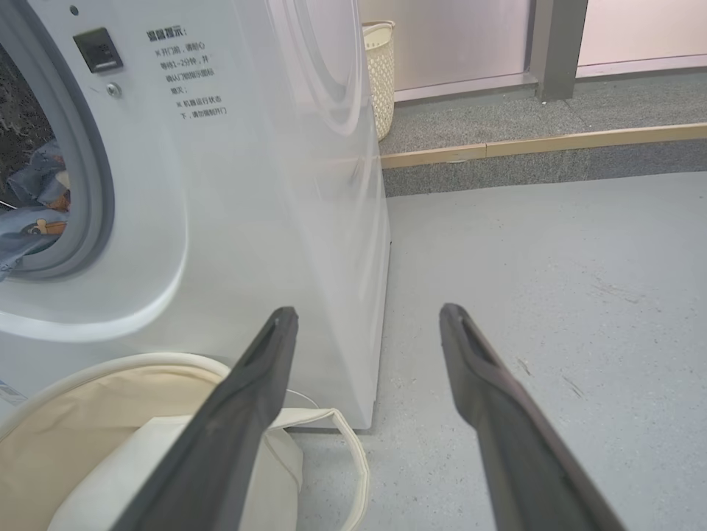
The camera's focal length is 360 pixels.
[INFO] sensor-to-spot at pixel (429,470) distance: 18.2 inches.
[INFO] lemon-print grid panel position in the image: No lemon-print grid panel in this image.
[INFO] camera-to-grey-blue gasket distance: 11.4 inches.
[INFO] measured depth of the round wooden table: Round wooden table not visible.
